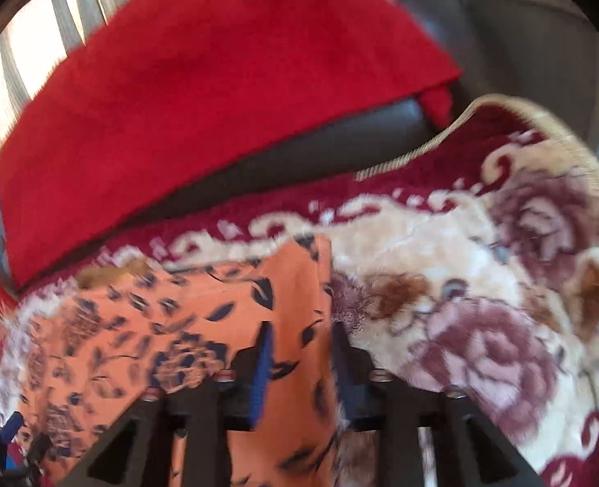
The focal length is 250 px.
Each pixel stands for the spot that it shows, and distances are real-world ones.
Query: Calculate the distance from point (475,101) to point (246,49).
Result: 34.2 centimetres.
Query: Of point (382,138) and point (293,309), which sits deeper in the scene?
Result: Point (382,138).
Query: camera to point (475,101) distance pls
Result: 24.8 centimetres.
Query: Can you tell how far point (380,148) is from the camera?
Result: 35.7 centimetres.
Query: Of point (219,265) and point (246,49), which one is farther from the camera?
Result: Point (246,49).
